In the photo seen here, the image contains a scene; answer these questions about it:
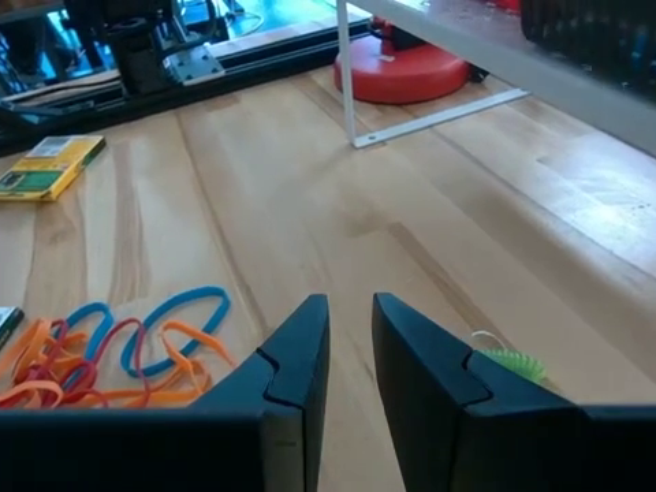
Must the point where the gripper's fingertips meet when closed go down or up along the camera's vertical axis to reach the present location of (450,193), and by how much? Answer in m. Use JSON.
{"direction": "up", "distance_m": 0.058}

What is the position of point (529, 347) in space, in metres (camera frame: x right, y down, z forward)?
(0.107, 0.054, 0.238)

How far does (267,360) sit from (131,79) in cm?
49.3

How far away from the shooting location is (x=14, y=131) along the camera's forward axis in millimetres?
446

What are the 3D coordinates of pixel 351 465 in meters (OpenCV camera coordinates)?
(0.011, 0.100, 0.203)

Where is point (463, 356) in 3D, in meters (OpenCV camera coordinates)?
(0.022, 0.018, 0.074)

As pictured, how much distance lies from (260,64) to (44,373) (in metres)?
0.409

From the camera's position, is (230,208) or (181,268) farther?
(230,208)

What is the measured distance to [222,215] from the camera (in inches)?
13.59

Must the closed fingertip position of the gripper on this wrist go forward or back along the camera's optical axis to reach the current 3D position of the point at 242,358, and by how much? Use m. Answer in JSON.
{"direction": "forward", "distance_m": 0.140}

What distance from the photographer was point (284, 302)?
27.6cm

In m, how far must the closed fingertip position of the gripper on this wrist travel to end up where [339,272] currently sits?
0.180

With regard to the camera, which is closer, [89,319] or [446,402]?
[446,402]

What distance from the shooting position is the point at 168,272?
304 mm

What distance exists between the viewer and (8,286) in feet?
1.014

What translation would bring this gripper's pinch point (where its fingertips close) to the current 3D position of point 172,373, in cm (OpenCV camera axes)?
(-9.3, 5.3, 13.4)

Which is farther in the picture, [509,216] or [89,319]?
[509,216]

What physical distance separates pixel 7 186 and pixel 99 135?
0.359 feet

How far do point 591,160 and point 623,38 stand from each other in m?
0.228

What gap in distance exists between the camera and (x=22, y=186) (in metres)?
0.388

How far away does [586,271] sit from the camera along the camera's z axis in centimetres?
27.2

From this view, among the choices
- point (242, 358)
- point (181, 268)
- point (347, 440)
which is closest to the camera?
point (347, 440)

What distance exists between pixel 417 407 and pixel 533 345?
189mm

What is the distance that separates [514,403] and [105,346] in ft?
0.847

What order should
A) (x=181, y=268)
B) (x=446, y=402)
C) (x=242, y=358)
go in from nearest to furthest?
1. (x=446, y=402)
2. (x=242, y=358)
3. (x=181, y=268)

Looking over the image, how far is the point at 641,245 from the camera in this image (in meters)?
0.283

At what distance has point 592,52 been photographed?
0.532ft
